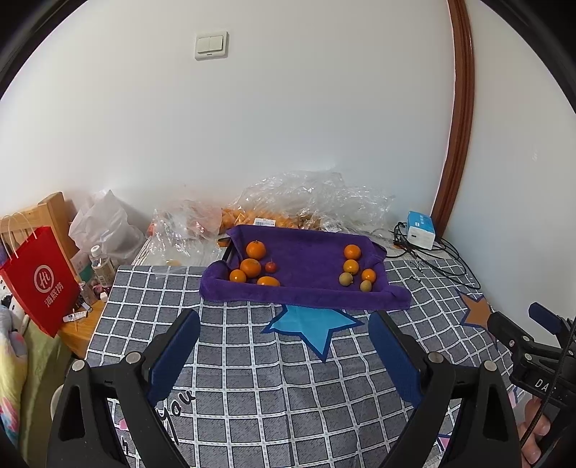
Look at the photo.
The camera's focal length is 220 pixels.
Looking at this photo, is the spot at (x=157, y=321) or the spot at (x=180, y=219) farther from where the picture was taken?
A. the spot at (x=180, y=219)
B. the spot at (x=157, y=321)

A

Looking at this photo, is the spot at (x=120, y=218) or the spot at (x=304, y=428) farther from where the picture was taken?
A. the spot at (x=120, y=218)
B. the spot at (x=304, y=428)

A

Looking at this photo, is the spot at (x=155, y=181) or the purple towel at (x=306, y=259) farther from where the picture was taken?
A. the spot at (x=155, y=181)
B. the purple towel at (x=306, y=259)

A

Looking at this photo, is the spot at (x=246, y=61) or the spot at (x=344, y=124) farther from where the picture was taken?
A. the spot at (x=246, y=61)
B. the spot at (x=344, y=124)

B

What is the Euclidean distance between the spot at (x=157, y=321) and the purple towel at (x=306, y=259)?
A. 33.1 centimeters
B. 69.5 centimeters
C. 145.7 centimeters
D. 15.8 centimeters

A

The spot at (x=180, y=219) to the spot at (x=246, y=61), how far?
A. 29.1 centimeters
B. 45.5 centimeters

B

